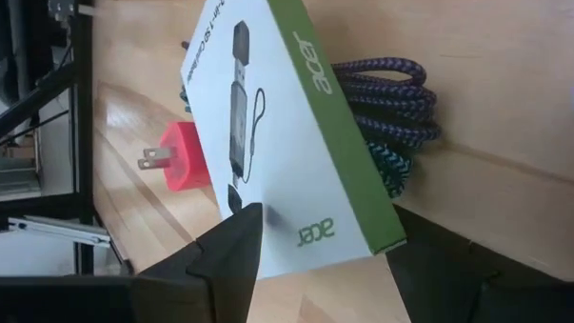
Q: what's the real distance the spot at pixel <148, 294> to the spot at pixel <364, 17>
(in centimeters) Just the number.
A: 12
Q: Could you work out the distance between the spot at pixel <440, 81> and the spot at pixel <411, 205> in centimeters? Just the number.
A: 4
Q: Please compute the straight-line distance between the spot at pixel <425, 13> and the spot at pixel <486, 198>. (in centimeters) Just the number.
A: 6
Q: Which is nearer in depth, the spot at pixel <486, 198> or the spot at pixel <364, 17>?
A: spot at pixel <486, 198>
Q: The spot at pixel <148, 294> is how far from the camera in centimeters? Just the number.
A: 4
